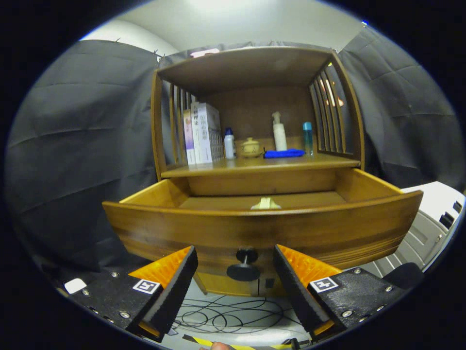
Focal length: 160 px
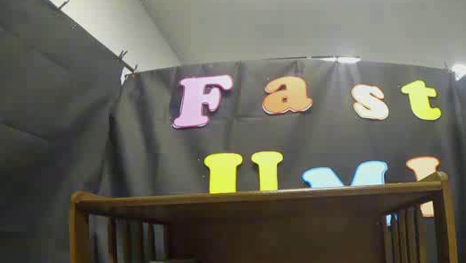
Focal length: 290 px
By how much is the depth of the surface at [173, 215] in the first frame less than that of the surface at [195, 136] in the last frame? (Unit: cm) 121.5 cm
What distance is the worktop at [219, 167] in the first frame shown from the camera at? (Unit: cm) ~40.5 cm
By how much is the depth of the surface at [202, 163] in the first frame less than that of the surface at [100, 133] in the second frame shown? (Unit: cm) 75.5 cm
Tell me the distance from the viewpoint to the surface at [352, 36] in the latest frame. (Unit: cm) ~279.1 cm
